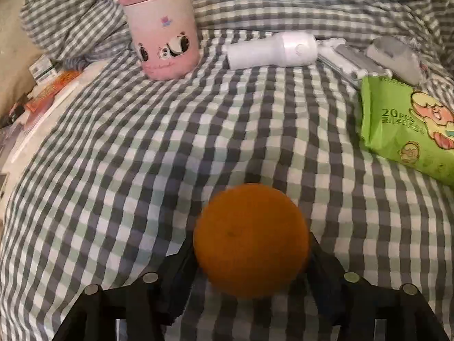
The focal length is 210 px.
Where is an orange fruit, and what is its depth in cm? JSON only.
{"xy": [250, 236], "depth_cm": 8.3}
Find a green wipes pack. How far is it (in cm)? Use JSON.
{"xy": [407, 125], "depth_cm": 12.1}
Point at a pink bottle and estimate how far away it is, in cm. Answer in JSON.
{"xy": [165, 33], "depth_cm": 17.0}
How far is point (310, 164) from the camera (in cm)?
13.4
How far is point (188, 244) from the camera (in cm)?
9.6
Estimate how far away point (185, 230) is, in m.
0.118
